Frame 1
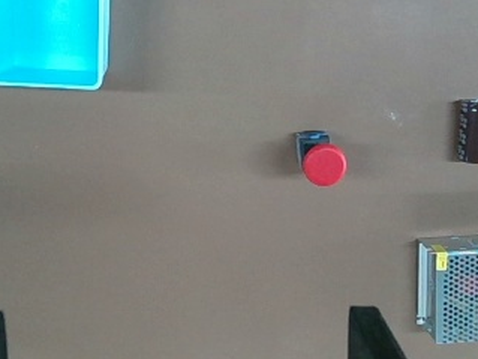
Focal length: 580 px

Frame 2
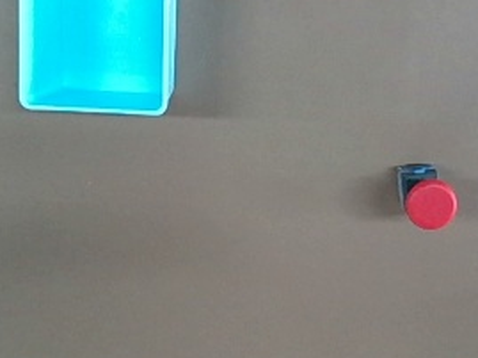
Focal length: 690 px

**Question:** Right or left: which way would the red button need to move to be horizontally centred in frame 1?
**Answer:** left

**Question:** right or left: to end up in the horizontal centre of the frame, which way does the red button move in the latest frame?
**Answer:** left

